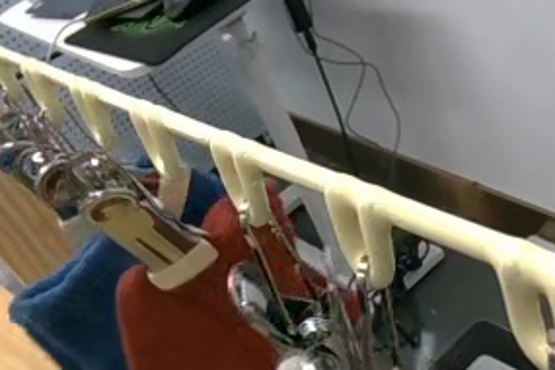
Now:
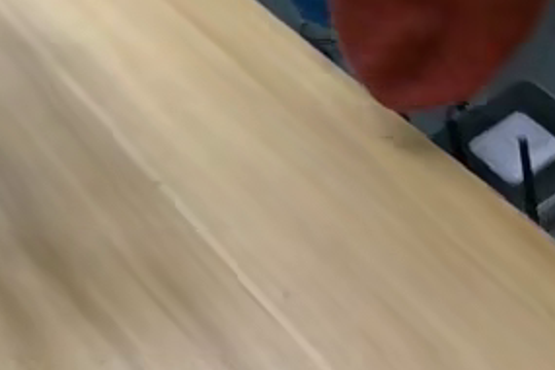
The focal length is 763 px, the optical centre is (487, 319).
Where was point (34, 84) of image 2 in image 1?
out of view
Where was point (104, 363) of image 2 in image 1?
out of view
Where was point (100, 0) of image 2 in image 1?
out of view
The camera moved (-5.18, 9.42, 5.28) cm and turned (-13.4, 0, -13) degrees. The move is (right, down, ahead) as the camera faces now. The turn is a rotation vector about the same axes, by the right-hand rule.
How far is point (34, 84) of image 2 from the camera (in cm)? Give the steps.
Same point in image 1: out of view, so can't triangulate
Depth by eye ≈ 37.0 cm
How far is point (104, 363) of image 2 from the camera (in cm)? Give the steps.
Same point in image 1: out of view, so can't triangulate
Depth by eye ≈ 28.5 cm
